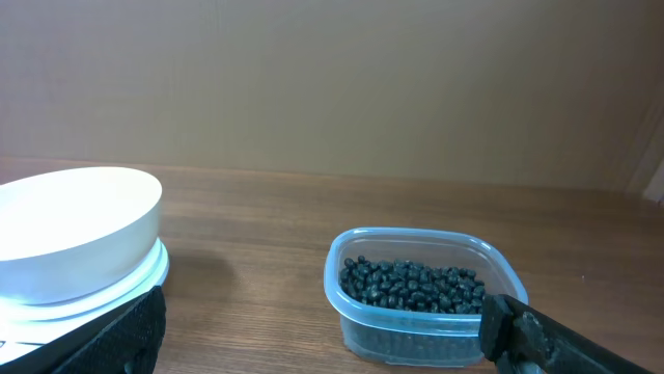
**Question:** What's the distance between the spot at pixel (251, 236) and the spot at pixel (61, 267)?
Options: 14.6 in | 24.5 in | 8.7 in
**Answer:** 8.7 in

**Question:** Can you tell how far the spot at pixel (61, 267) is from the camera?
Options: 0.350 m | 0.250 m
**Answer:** 0.250 m

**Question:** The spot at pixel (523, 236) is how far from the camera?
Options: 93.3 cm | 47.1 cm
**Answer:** 47.1 cm

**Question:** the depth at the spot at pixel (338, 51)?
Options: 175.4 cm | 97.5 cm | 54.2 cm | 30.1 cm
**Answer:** 54.2 cm

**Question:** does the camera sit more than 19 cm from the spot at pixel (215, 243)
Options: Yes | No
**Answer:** Yes

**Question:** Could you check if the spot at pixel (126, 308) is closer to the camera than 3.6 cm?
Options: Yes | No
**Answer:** No

